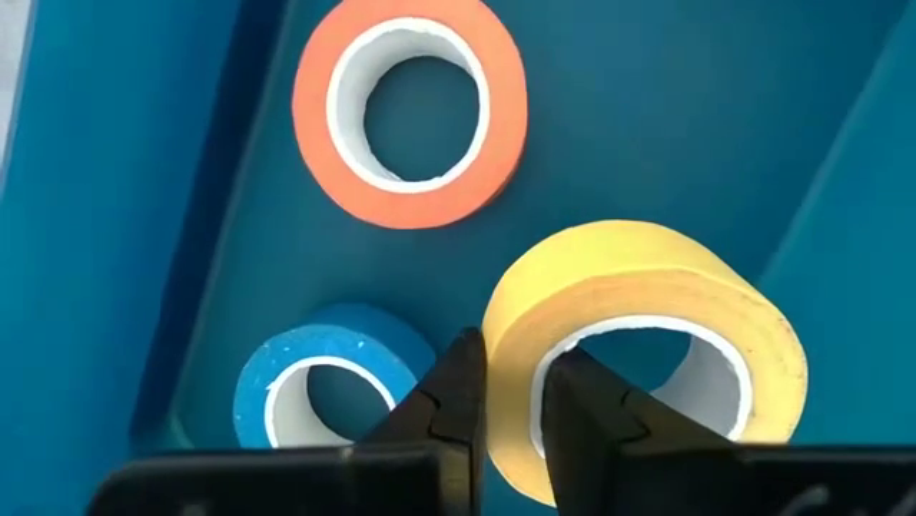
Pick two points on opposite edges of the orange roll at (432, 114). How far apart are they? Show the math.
True span ≈ 5.8 cm
Edge pixels: (292, 114), (527, 114)
Span in the image = 527 − 292 = 235 px
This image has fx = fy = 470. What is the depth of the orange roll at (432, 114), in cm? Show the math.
Distance = focal length × true span / span in the image = 470 × 5.8 / 235 = 11.6 cm
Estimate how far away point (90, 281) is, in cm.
11.4
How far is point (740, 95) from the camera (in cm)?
12.8
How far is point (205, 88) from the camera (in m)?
0.124
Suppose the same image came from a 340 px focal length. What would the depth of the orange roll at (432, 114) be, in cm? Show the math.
Distance = focal length × true span / span in the image = 340 × 5.8 / 235 = 8.4 cm
